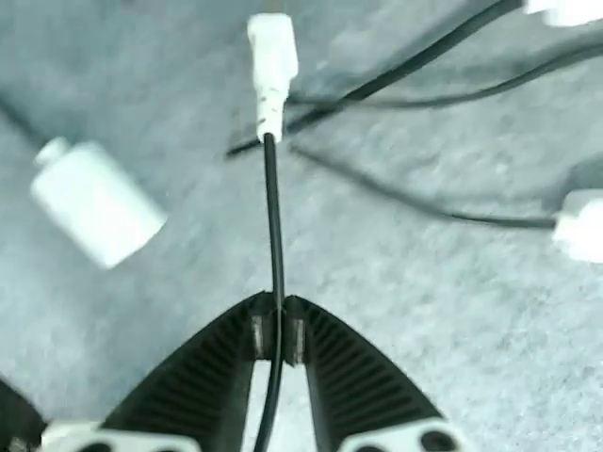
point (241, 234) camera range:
206 mm
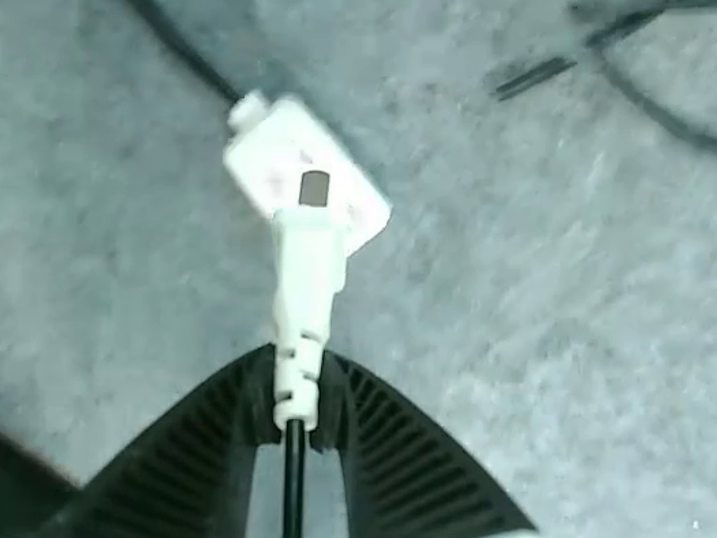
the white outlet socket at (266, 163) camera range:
181 mm
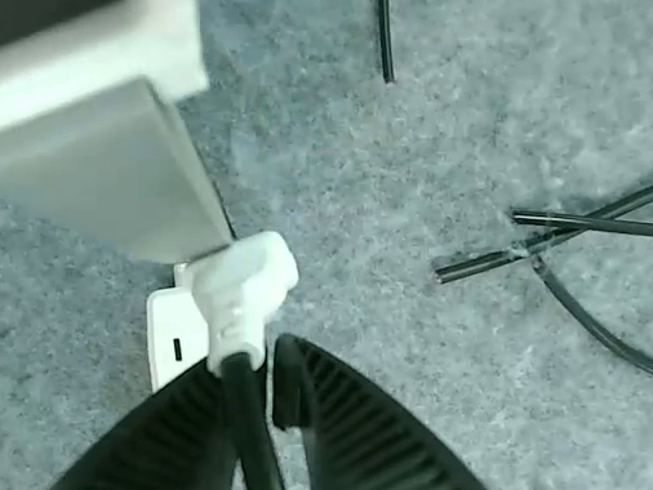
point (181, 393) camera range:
105 mm
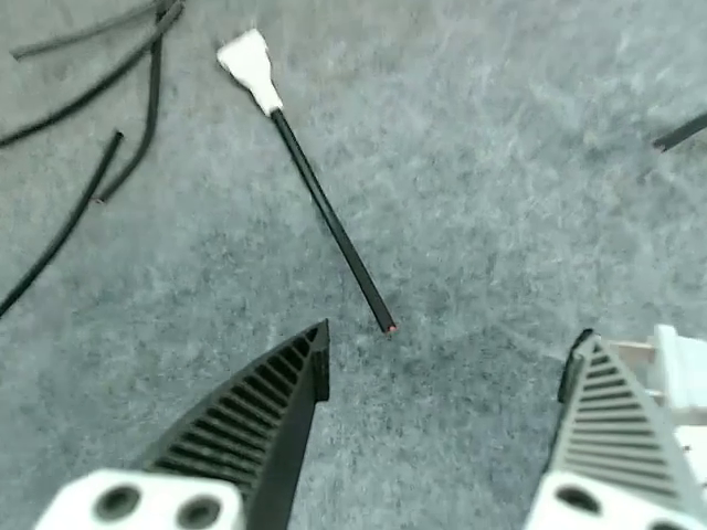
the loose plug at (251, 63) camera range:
236 mm
